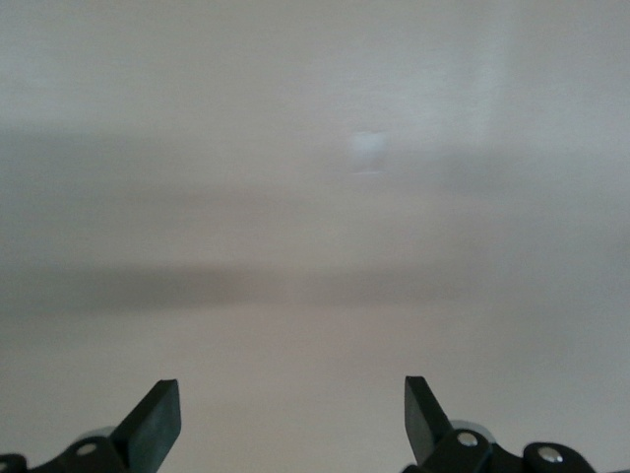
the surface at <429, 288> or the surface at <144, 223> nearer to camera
The surface at <144, 223>.

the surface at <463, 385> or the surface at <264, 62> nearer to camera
The surface at <264, 62>.

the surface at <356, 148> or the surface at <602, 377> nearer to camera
The surface at <356, 148>.

